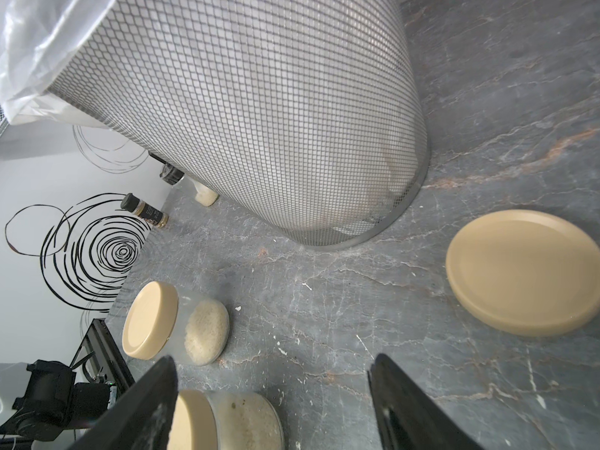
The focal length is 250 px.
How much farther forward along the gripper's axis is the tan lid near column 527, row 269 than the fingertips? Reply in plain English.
I'd say 8 cm.
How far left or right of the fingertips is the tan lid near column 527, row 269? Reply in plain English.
17 cm to the right, more or less.
